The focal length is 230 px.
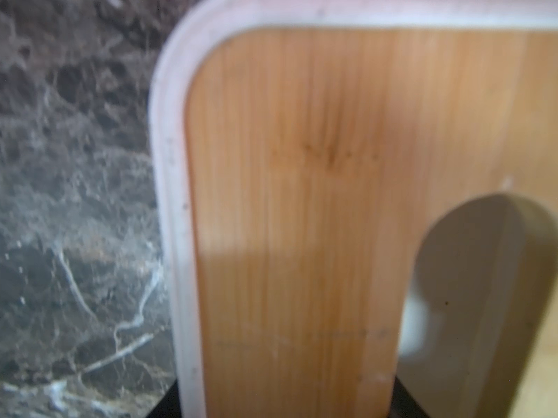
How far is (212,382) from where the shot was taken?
0.059 meters

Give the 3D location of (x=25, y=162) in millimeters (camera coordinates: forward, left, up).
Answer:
(100, 106, 18)

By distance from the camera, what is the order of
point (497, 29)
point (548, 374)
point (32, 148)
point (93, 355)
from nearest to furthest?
point (497, 29), point (548, 374), point (32, 148), point (93, 355)

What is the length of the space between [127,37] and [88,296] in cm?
11.1

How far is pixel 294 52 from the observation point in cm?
4.7

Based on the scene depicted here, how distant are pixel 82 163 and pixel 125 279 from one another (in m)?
0.053

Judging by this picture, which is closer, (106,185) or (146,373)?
(106,185)

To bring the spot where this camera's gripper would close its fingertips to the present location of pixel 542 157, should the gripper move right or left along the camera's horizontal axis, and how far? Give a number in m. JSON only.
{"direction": "right", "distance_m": 0.059}

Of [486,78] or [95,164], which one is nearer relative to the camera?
[486,78]

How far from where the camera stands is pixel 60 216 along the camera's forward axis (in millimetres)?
107

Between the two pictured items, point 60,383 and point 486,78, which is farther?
point 60,383

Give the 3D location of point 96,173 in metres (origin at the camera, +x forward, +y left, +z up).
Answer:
(0.103, 0.079, 0.014)

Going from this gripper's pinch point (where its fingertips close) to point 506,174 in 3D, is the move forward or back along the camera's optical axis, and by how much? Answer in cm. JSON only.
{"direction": "back", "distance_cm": 4.3}

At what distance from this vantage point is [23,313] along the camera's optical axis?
119 mm

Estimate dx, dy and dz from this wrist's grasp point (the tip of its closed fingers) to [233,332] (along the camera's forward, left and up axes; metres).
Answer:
(-0.040, 0.013, 0.021)

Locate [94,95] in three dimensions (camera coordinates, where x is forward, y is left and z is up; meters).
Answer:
(0.095, 0.074, 0.043)

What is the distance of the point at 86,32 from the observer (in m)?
0.089

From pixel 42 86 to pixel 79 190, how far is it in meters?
0.040

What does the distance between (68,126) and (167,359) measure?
0.377 ft

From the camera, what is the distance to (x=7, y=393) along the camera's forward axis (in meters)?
0.131

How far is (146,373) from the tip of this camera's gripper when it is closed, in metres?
0.089

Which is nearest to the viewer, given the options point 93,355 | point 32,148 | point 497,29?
point 497,29

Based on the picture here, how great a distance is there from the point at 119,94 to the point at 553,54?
5.22 inches

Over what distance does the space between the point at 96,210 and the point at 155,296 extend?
46 mm

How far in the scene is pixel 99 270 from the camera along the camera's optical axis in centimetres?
11.5

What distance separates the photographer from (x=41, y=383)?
13.0 centimetres

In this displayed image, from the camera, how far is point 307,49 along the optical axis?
0.155ft
